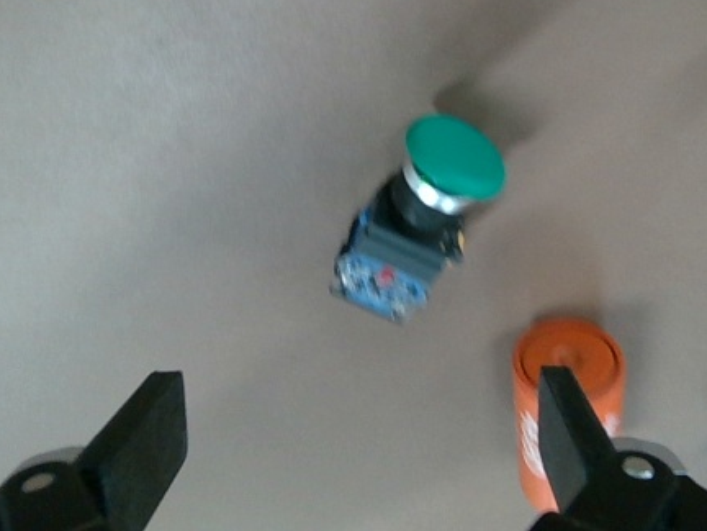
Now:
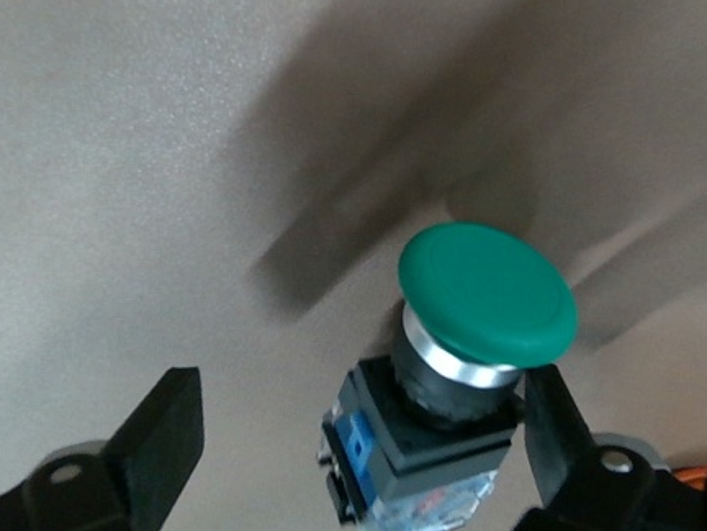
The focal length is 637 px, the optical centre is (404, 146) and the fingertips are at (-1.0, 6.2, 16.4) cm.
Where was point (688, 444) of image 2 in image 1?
[548, 301]
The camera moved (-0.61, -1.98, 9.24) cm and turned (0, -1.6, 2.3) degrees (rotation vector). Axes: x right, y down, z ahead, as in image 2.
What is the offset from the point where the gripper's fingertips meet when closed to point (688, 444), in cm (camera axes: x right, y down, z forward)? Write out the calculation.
In image 1: (548, 301)
Lens distortion: small
With the camera's turn undone = (548, 301) rotated by (0, 1.6, -2.3) degrees = (573, 296)
Disparity in y = 296 - 444 = -148 px
Pixels from centre = 296 - 146 = 150 px
Depth = (focal length * move down - pixels from centre * move ahead) / disparity = (637 * (-1.98) - 150 * 9.24) / (-148) = (-1261.26 - 1386) / (-148) = -2647.26 / (-148) = 17.9 cm
Right of the camera ~ 8.1 cm
Down from the camera ~ 8.5 cm
From the fingertips = (right, down, depth) - fingertips = (8.1, 8.5, 17.9) - (-1.0, 6.2, 16.4) = (9.1, 2.3, 1.5) cm
Between the fingers? no
